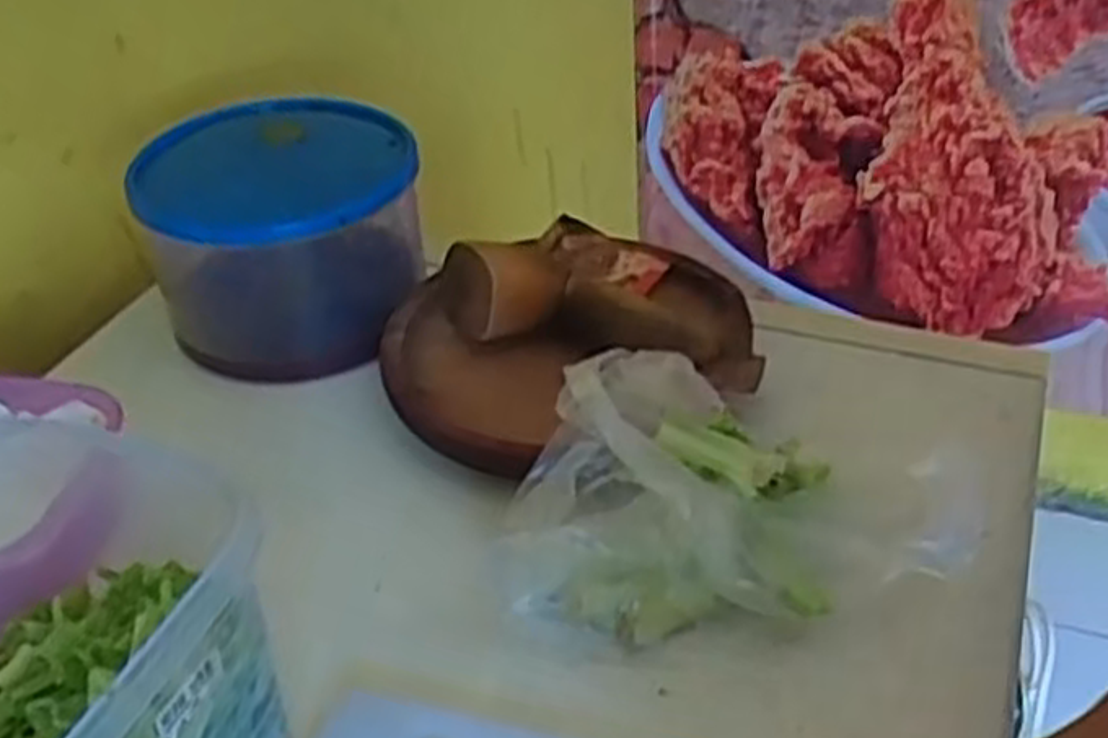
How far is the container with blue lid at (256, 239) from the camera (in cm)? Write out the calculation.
Opposite edges: (129, 212), (419, 212)
Actual span ≈ 16.1 cm
Apparent span = 419 - 129 = 290 px
Focal length ≈ 1170 px
Depth = focal length * actual span / apparent span = 1170 * 16.1 / 290 = 65.0 cm
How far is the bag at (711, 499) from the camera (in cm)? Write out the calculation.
Opposite edges: (557, 404), (976, 552)
Actual span ≈ 18.2 cm
Apparent span = sqrt((976 - 557)^2 + (552 - 404)^2) = 444 px
Depth = focal length * actual span / apparent span = 1170 * 18.2 / 444 = 48.0 cm
